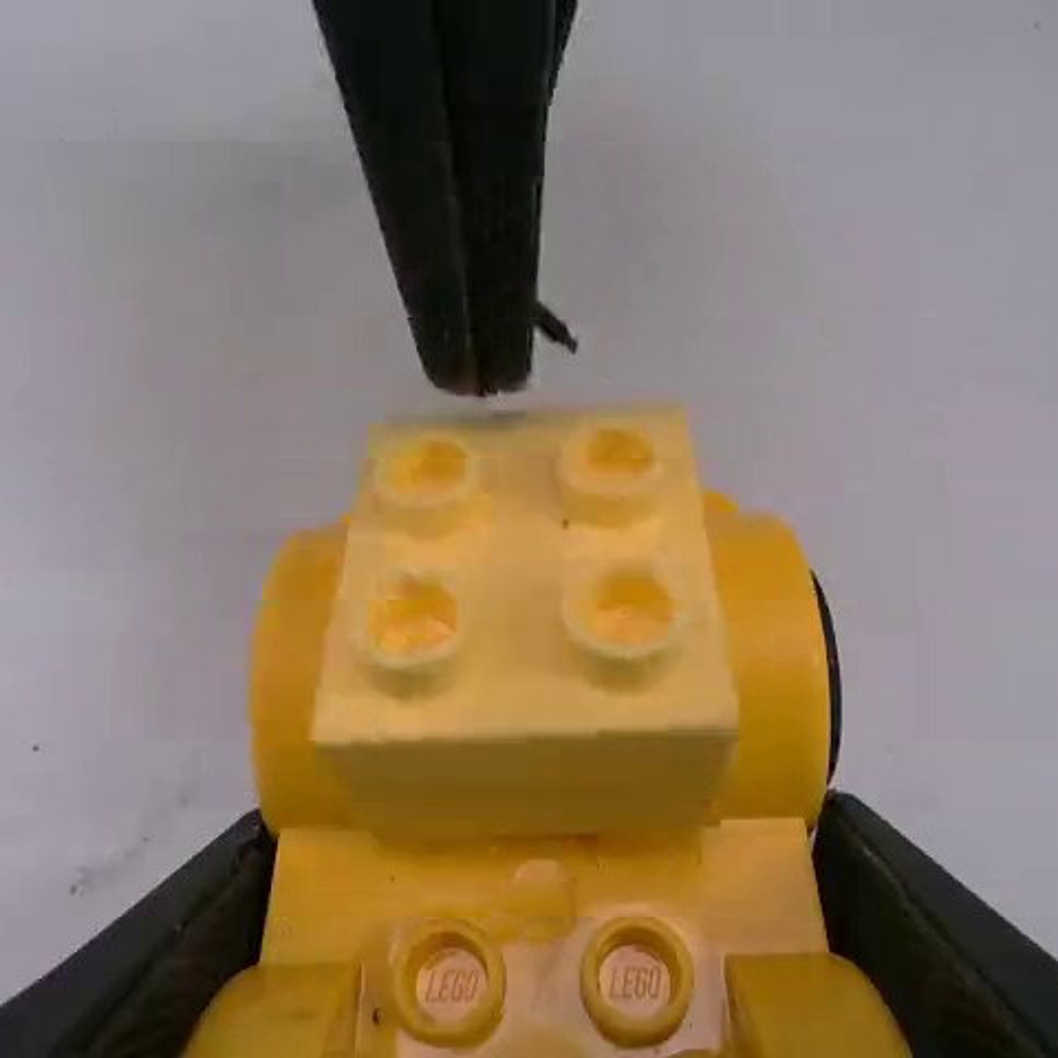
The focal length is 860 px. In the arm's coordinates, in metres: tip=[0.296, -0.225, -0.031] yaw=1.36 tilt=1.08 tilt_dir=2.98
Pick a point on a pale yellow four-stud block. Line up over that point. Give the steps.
Pale yellow four-stud block: at (527, 585)
Going straight down, the gripper lands at: (550, 849)
Error right in the image ≈ 0.002 m
Error up in the image ≈ 0.011 m
Image right, in the arm's axes = (cos(yaw), sin(yaw)) = (cos(1.36), sin(1.36)) = (0.209, 0.978)
Image up, in the arm's axes = (-sin(yaw), cos(yaw)) = (-0.978, 0.209)
Move = error right × image right + error up × image up = 0.002 × (0.209, 0.978) + 0.011 × (-0.978, 0.209) = (-0.010, 0.004) m
New position = tip + move = (0.296, -0.225) + (-0.010, 0.004) = (0.286, -0.221) m
Distance to move = √((-0.010)² + 0.004²) = 0.011 m
Lined up already (within 0.02 m)? 0.011 < 0.02, so yes
